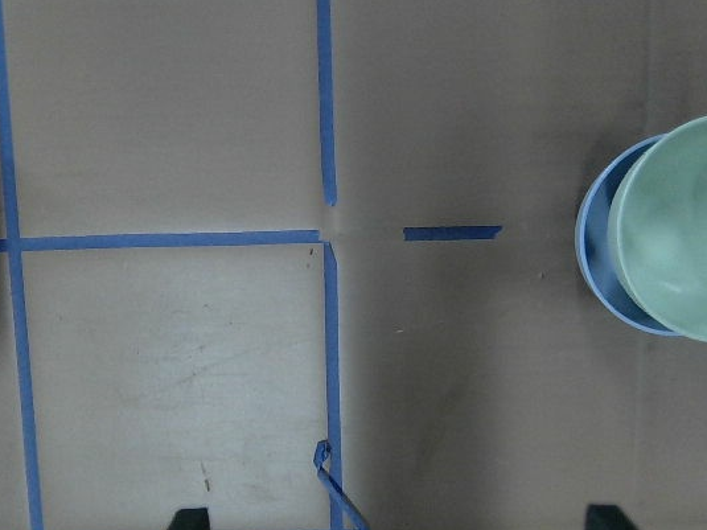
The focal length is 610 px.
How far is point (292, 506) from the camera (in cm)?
48.6
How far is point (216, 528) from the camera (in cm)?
48.9
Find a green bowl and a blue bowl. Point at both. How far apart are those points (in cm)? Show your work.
Green bowl: pixel (691, 205), depth ~ 44.5 cm
Blue bowl: pixel (592, 221), depth ~ 41.0 cm
Gap across the image ~ 8.7 cm
Depth gap = 44.5 - 41.0 = 3.5 cm
Distance = sqrt(gap across the image**2 + depth gap**2) = sqrt(8.7**2 + 3.5**2) = 9.4 cm
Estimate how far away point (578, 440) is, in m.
0.480
